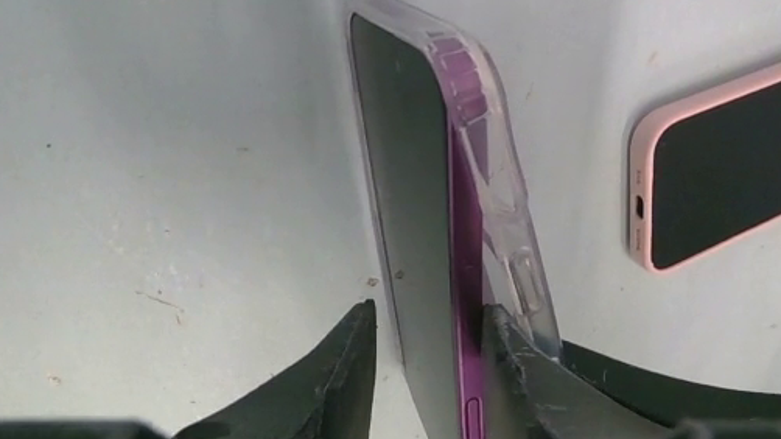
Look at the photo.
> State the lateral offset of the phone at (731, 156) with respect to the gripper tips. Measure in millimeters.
Just about 128 mm right.
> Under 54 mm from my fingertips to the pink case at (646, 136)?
no
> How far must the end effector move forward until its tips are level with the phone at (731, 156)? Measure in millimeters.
Approximately 108 mm.
